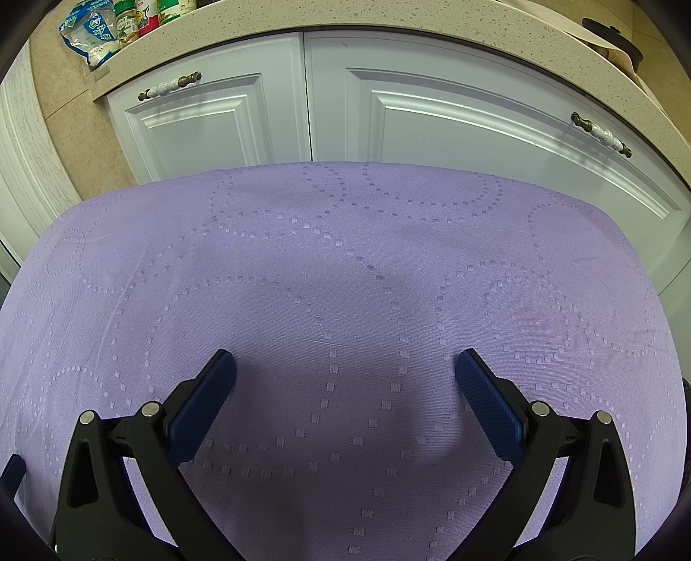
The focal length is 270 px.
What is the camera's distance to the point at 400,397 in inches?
3.90

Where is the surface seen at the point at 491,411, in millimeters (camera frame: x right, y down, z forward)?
(49, 45, 72)

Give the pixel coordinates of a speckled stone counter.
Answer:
(388, 21)

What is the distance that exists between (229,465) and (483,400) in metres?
0.10

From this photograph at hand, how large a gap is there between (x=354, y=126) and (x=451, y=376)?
305mm

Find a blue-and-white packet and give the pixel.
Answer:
(88,36)

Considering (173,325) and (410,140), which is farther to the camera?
(410,140)

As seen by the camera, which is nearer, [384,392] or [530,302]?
[384,392]

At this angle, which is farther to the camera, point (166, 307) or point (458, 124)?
point (458, 124)

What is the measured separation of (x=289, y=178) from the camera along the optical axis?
18.2cm

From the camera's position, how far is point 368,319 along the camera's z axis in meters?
0.12

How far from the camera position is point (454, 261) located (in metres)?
0.14

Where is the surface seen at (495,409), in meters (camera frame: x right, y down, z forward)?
(0.049, 0.044, 0.070)

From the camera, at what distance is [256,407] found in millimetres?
95

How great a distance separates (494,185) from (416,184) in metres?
0.07

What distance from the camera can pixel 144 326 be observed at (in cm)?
11.1

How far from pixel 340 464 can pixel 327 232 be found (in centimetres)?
11.8

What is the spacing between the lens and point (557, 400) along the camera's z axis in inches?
3.49

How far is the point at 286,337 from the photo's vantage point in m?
0.11
